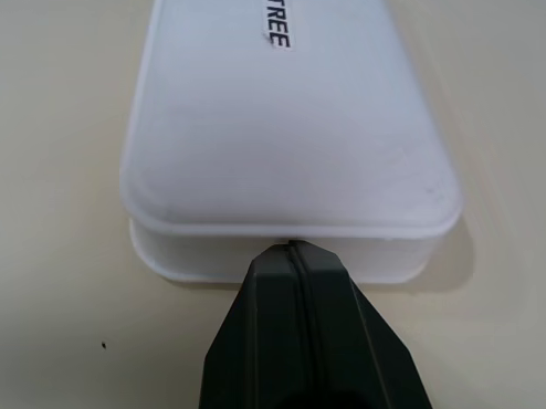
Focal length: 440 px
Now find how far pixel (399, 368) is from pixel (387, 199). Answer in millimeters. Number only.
43

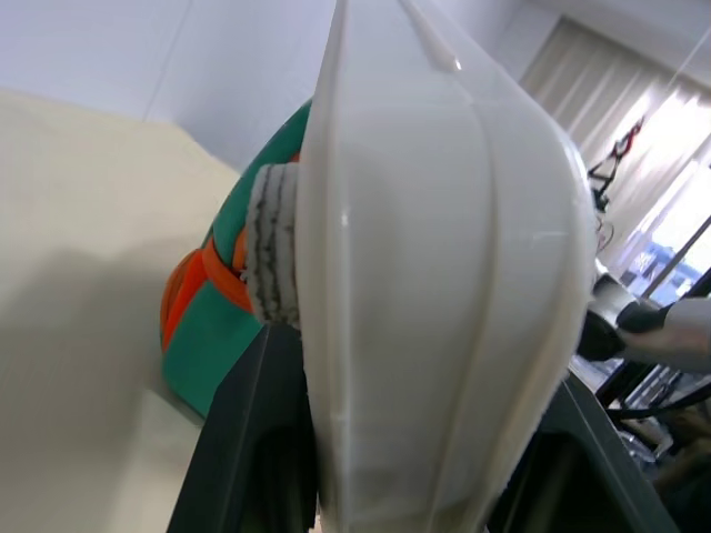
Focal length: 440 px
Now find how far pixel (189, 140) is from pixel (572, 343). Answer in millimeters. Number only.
796

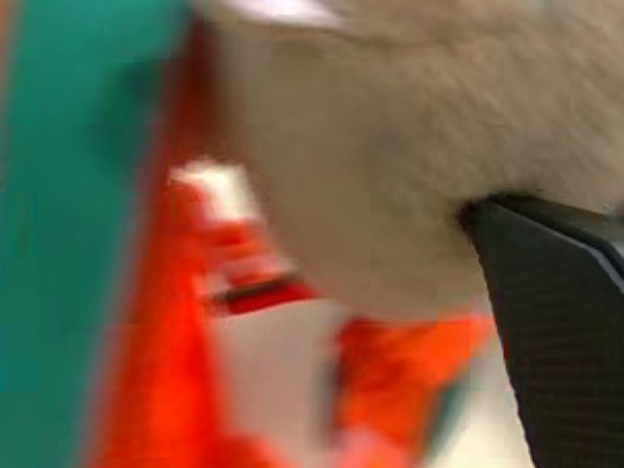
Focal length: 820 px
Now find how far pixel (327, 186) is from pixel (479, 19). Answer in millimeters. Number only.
30

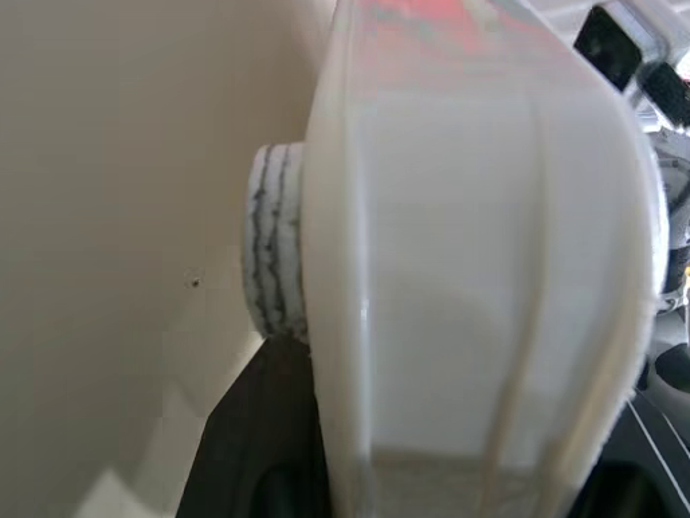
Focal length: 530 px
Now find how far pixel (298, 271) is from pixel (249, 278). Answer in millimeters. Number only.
8

